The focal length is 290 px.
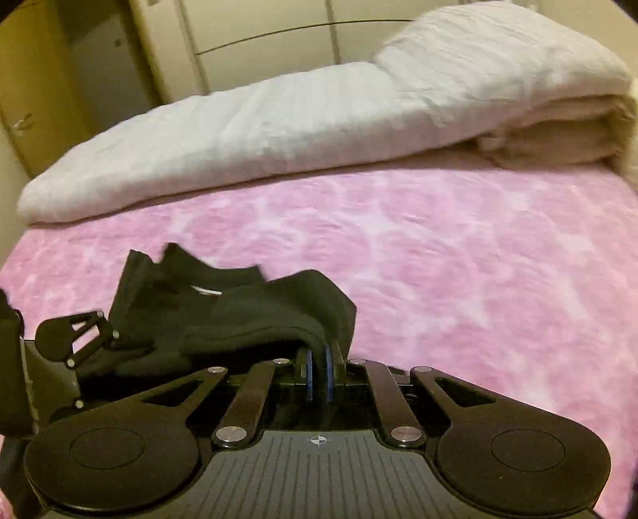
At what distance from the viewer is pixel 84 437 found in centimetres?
4.3

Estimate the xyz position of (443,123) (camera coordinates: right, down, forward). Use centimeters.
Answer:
(23.5, -26.7, 42.7)

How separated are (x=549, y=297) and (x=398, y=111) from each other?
0.390m

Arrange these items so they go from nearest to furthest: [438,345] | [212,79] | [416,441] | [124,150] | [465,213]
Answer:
[416,441] → [438,345] → [465,213] → [124,150] → [212,79]

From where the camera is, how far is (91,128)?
1429 mm

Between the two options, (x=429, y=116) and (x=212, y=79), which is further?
(x=212, y=79)

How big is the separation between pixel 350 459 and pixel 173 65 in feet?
6.582

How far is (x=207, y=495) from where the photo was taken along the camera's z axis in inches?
1.48

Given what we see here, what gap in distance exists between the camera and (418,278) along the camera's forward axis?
35.9 cm

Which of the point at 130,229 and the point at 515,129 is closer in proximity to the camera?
the point at 515,129

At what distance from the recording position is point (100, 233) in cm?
59.5

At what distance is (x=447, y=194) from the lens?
1.472 ft

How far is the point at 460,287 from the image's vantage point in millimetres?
336

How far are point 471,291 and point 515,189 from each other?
27.0cm

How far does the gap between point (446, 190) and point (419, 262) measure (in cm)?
17.7

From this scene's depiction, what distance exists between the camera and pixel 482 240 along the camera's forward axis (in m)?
0.374

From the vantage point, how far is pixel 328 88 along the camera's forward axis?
2.048 feet

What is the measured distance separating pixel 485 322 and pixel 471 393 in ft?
0.906

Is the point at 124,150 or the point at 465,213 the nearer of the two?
the point at 465,213

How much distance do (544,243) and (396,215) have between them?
25.0 centimetres

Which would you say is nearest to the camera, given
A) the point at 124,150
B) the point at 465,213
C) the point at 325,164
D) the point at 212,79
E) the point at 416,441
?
the point at 416,441

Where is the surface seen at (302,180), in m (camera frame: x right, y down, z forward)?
(-0.016, -0.181, 0.540)

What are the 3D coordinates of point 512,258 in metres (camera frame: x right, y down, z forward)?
(0.286, -0.023, 0.342)
